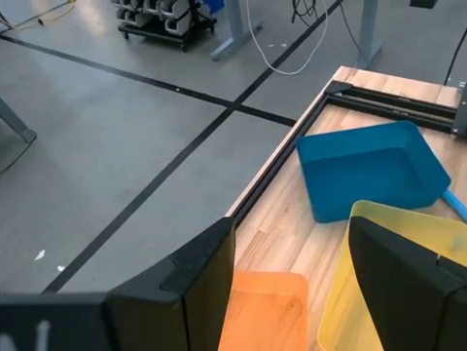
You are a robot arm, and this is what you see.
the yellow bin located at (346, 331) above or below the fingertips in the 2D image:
Below.
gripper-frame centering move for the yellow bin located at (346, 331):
4.4 inches to the right, 12.8 inches down.
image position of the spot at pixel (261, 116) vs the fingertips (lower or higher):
Higher.
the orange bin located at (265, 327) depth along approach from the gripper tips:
11.3 inches.
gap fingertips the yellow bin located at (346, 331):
17.2 inches.
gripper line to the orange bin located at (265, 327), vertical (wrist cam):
13.1 inches down.
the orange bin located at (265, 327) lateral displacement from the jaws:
0.5 inches to the left.
